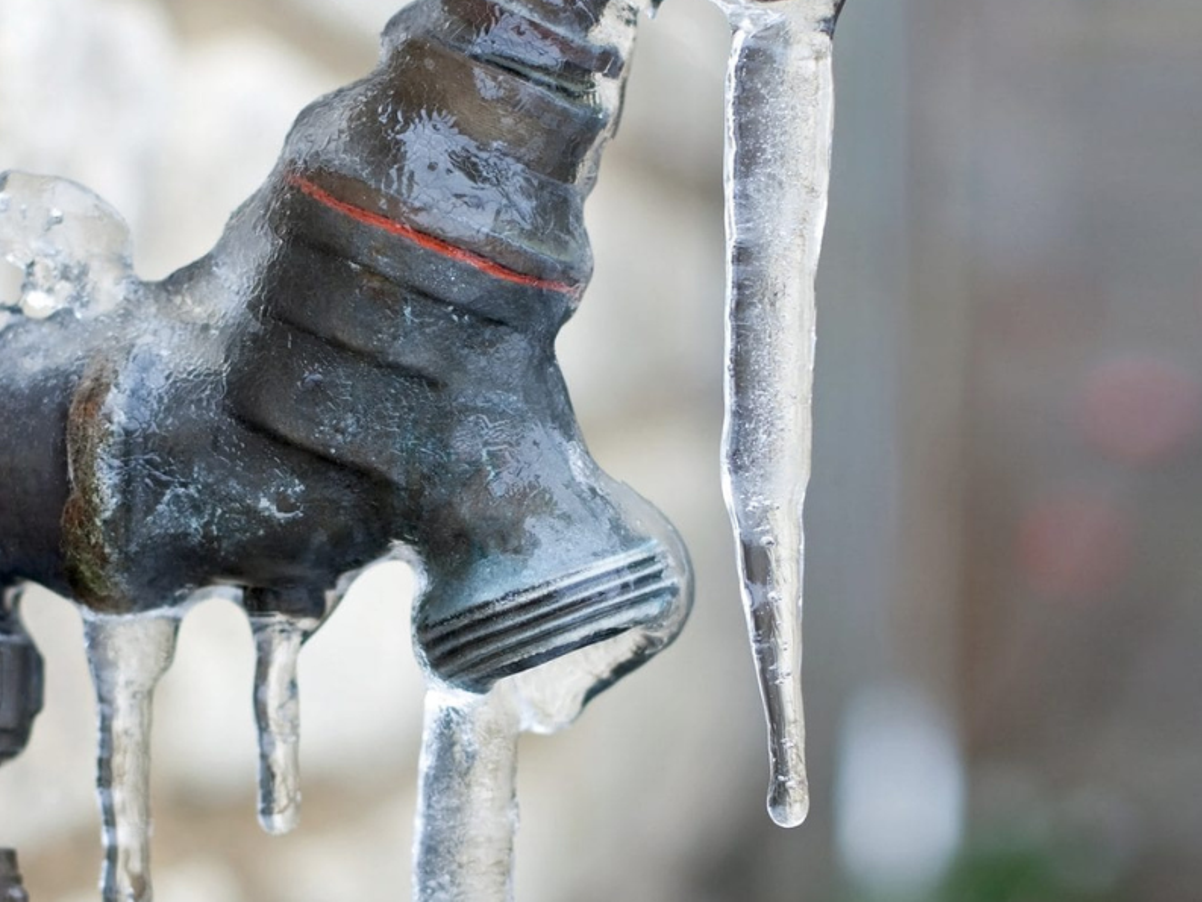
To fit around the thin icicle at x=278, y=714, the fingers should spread 0.4 centimetres.
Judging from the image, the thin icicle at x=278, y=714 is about 2.3 centimetres long.
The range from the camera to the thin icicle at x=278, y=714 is 28.4 centimetres.
